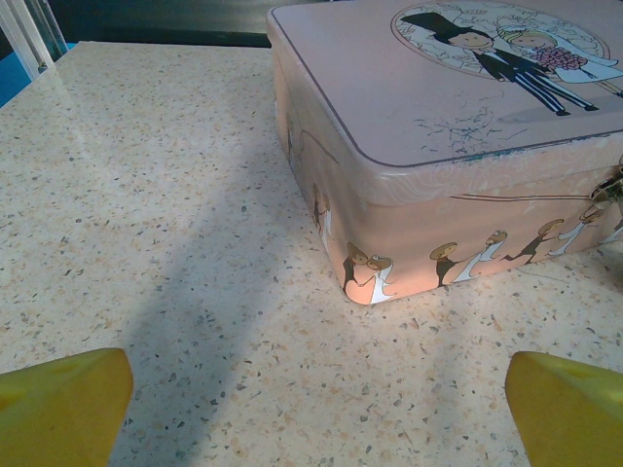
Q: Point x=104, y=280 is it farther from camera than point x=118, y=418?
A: Yes
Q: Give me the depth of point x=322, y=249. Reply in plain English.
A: Roughly 21.6 cm from the viewpoint.
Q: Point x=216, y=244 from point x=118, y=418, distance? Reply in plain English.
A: Somewhere around 13.3 cm.
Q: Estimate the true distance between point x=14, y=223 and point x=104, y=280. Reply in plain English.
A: Straight line: 8.1 cm.
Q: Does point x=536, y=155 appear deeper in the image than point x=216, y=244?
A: No
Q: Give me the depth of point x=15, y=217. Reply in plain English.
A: 23.0 cm.
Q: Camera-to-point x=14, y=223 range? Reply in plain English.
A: The camera is 22.6 cm from point x=14, y=223.
